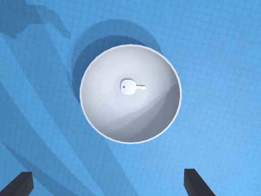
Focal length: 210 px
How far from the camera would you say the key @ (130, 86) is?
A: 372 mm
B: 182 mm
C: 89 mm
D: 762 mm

A

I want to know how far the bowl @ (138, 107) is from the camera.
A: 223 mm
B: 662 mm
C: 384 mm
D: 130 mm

C

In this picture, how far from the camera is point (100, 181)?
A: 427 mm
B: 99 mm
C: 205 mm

A

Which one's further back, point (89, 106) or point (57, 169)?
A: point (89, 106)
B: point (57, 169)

B

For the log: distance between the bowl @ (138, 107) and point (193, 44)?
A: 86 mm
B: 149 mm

B

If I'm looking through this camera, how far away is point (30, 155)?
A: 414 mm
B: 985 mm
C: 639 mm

A

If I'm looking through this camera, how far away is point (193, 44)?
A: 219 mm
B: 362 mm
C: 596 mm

B

